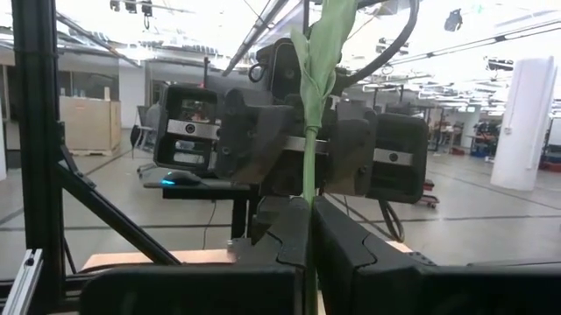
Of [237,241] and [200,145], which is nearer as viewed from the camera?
[200,145]

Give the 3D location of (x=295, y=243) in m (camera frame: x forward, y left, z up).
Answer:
(0.068, -0.003, -0.021)

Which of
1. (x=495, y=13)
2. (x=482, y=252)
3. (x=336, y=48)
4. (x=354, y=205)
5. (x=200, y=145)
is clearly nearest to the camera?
(x=336, y=48)

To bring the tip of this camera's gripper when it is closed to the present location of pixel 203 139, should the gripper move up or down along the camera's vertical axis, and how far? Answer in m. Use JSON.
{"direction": "up", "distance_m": 0.032}

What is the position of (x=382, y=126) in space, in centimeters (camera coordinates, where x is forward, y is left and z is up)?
(20.2, -7.2, 2.3)

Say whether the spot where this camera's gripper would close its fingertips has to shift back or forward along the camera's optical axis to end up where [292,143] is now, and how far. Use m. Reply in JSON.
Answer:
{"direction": "forward", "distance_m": 0.045}

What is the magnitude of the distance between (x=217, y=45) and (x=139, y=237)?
4.578 meters

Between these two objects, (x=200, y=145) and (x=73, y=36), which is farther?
(x=73, y=36)

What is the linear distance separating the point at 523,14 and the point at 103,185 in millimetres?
6530

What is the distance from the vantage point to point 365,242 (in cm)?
6.9

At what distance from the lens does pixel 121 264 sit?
1.810ft

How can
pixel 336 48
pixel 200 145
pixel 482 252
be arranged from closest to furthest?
pixel 336 48 → pixel 200 145 → pixel 482 252

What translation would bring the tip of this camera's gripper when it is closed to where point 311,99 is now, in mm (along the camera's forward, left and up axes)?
(15, -3, 44)

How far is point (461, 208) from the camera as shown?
12.780ft

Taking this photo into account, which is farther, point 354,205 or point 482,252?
point 354,205

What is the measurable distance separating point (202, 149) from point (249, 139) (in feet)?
0.135

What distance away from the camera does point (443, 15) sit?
4.560 metres

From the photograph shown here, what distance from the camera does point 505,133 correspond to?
4640 mm

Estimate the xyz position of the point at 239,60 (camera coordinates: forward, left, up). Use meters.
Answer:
(4.442, 0.652, 1.536)

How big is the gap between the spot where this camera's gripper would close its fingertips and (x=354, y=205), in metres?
3.828

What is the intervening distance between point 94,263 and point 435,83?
5643 mm

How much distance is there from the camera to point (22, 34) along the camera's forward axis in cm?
36.5

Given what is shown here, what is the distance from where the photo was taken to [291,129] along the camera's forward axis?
0.506ft

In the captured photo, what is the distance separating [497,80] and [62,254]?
628.8cm

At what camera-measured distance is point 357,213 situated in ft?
11.488

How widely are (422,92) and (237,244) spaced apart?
17.425 ft

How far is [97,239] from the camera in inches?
93.45
